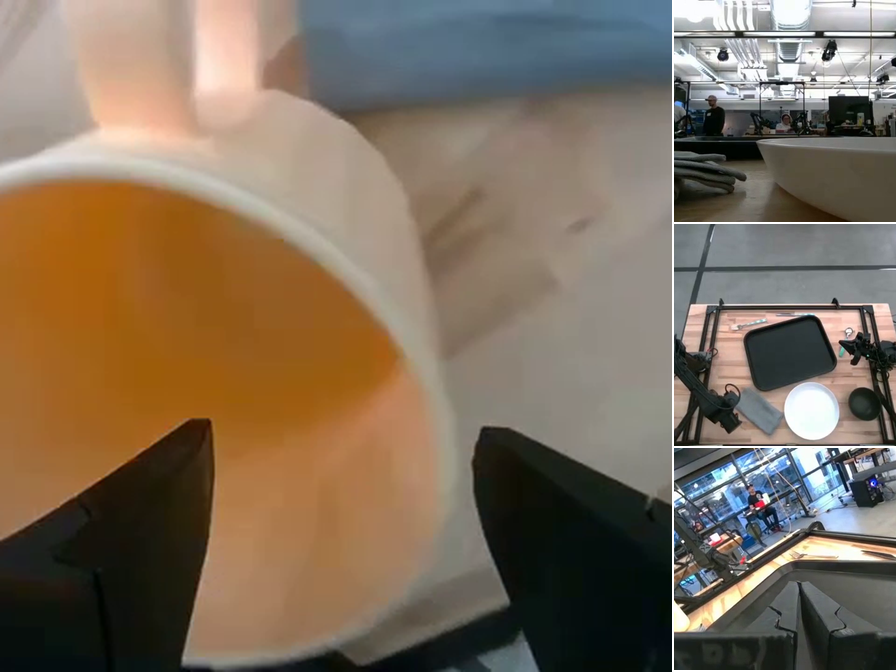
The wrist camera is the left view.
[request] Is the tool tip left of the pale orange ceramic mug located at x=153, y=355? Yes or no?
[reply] no
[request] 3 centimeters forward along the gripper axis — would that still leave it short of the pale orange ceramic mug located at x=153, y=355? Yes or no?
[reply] yes
